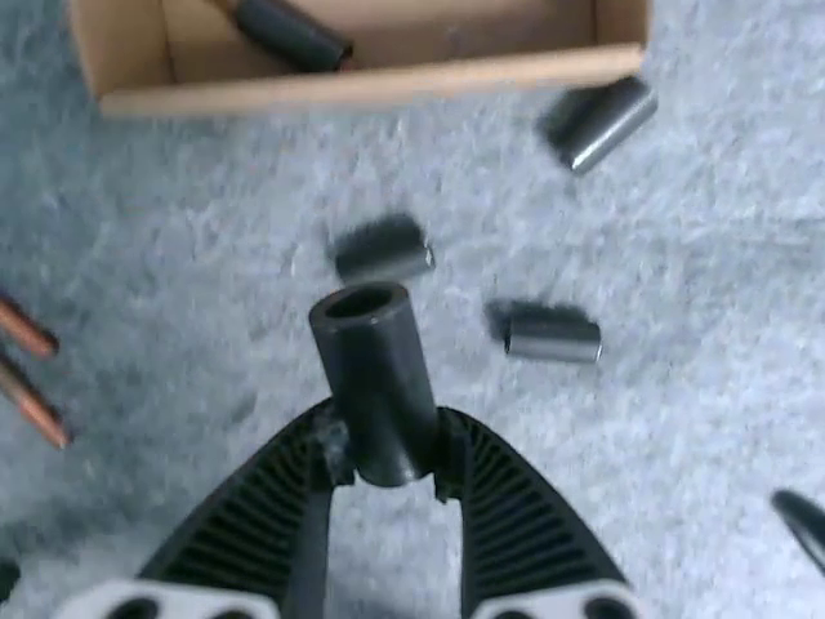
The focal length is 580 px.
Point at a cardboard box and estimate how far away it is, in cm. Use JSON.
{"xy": [362, 80], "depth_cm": 16.0}
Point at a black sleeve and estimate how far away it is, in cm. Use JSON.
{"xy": [375, 381], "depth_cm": 10.5}
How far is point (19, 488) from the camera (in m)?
0.255
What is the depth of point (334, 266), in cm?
22.7
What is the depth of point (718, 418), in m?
0.238
